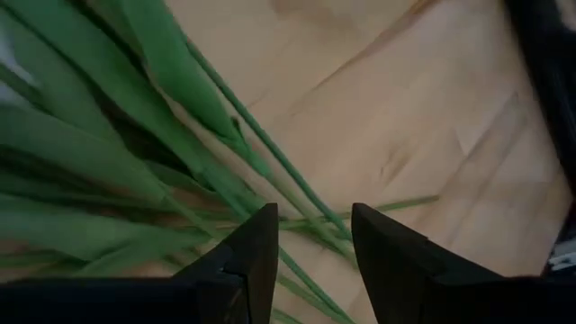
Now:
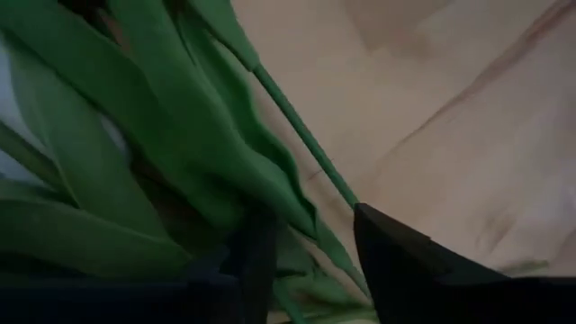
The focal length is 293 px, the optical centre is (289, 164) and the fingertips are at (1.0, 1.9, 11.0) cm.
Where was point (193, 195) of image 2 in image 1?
[130, 102]
